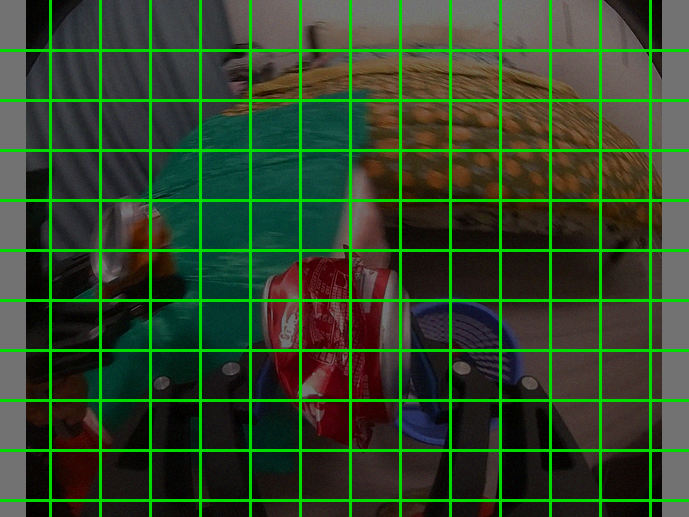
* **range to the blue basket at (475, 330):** 42.1 centimeters
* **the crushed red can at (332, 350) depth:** 7.9 centimeters
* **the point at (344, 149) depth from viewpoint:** 36.7 centimeters
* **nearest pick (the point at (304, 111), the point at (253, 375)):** The point at (253, 375)
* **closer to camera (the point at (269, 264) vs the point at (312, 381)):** The point at (312, 381)
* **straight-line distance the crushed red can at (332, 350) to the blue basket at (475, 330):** 44.4 centimeters
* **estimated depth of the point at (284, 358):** 7.7 centimeters
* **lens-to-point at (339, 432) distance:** 6.9 centimeters
